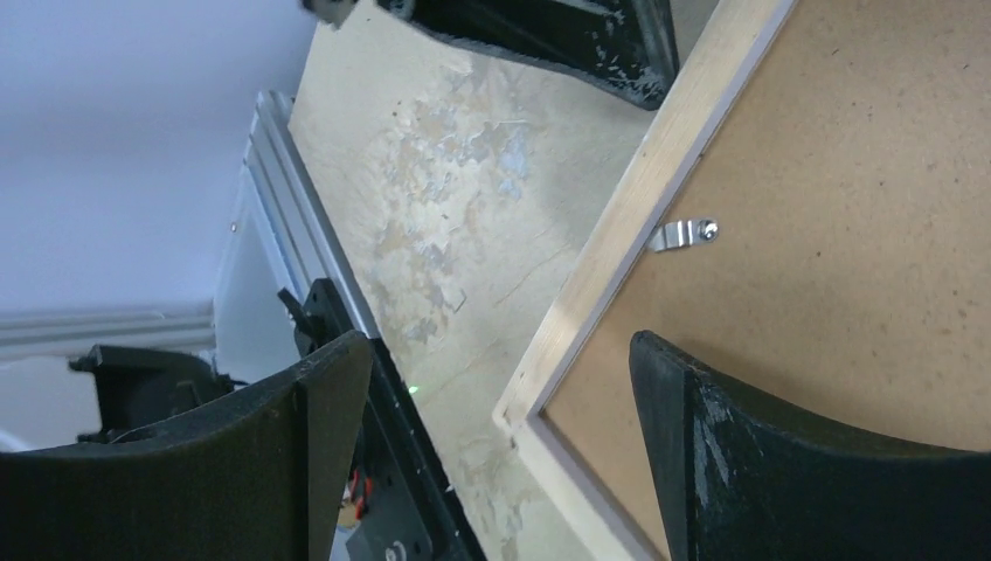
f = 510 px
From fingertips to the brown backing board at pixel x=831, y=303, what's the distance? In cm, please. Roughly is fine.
9 centimetres.

